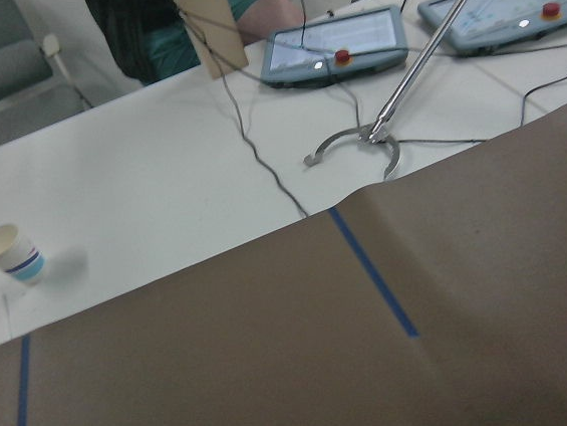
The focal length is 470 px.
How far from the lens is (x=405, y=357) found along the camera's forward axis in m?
0.427

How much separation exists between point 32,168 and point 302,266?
0.784 m

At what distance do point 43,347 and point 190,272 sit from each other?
18.7cm

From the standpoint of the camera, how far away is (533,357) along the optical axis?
40.2 centimetres

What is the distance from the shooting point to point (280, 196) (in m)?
0.779

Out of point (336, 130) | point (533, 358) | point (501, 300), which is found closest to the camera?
point (533, 358)

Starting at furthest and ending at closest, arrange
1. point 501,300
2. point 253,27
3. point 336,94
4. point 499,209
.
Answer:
point 253,27
point 336,94
point 499,209
point 501,300

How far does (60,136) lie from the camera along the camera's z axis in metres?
1.093

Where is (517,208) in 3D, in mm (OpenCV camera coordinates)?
(252, -5, 508)

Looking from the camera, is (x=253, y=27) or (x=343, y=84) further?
(x=253, y=27)

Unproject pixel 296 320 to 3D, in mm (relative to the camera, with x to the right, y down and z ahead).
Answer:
(13, 110, 479)

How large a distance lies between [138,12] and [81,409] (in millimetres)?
997

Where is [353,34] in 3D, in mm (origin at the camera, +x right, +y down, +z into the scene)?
(148, -375, 992)

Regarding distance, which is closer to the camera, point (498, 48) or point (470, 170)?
point (470, 170)

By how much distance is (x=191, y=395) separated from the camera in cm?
45.1

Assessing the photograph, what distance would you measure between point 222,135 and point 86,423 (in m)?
0.607

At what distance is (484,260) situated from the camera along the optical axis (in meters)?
0.475

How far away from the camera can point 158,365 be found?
48.1 cm

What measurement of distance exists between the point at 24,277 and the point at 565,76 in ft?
3.176

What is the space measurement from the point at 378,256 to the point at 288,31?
742mm

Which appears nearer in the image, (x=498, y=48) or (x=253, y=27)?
(x=498, y=48)

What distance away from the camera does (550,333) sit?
41.2 centimetres

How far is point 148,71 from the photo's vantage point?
128.3cm
